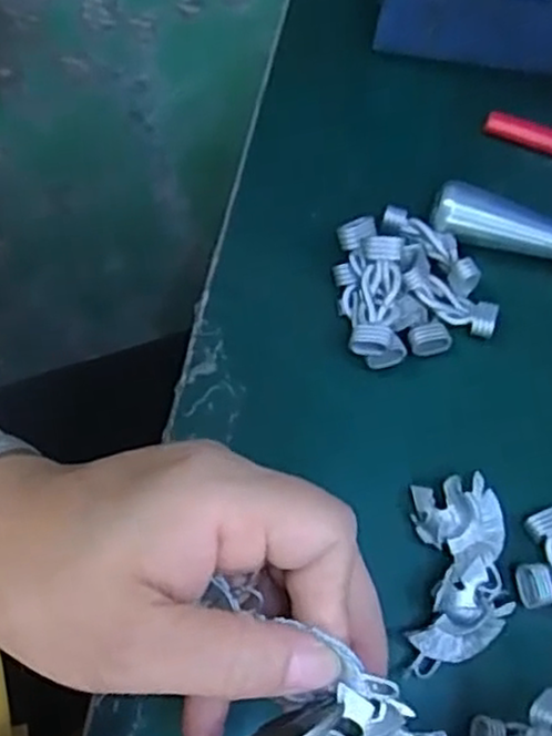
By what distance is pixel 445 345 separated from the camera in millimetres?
316

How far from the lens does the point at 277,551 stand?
19.8 cm

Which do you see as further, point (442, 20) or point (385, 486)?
point (442, 20)

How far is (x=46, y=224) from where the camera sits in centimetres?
114.5

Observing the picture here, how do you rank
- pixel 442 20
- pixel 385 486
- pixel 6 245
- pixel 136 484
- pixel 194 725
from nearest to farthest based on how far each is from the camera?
pixel 136 484 → pixel 194 725 → pixel 385 486 → pixel 442 20 → pixel 6 245

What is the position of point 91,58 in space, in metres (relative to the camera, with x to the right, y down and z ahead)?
(-0.276, -0.457, 1.238)

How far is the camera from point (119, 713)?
0.865 feet

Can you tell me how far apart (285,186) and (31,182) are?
0.909 metres

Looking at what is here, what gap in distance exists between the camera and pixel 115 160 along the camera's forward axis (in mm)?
1175

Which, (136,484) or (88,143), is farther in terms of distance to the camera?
(88,143)

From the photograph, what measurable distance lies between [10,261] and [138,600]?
3.348 feet

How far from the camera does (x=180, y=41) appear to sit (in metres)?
1.248

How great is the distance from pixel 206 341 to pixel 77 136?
972 mm

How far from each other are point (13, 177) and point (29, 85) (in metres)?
0.158

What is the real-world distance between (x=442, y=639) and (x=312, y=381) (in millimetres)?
107

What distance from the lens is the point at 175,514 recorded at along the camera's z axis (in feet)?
0.620

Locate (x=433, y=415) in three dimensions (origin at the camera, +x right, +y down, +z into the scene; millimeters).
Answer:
(61, 19, 315)

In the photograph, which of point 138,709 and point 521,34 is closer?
point 138,709

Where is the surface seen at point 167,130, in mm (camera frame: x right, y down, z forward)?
(-156, -337, 1189)

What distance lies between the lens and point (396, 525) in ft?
0.979

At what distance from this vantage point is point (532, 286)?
335 millimetres

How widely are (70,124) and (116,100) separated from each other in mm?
79

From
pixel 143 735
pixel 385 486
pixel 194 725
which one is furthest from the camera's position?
pixel 385 486
